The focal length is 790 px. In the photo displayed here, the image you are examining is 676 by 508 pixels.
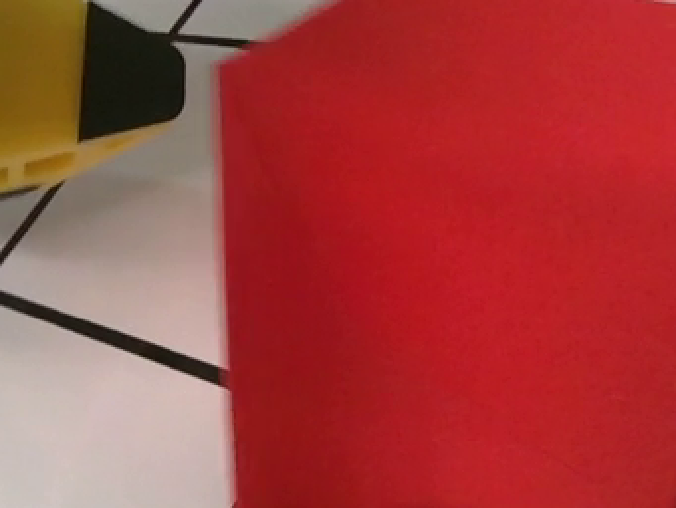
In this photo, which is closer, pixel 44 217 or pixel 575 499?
pixel 575 499

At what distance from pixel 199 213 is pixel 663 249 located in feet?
0.351

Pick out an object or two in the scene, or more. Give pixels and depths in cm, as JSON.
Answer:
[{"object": "paper", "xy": [520, 243], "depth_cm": 15.6}]

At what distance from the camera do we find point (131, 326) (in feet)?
0.591

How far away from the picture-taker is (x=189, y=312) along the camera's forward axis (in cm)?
17.8

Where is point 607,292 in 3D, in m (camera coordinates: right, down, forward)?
(0.049, 0.007, 0.146)

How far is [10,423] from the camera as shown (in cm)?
17.2

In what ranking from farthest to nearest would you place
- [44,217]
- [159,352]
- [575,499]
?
[44,217] > [159,352] > [575,499]

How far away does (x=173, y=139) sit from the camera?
0.217 m

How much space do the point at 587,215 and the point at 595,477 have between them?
0.051 meters

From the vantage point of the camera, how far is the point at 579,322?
14.4 centimetres

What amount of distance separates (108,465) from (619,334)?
0.104m

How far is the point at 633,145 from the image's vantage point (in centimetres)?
15.9

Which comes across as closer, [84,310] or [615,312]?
[615,312]

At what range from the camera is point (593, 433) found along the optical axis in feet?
0.438

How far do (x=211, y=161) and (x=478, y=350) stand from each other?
0.311 feet

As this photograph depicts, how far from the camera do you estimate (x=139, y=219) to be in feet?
0.659

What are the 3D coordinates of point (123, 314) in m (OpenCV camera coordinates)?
(-0.051, 0.014, 0.183)
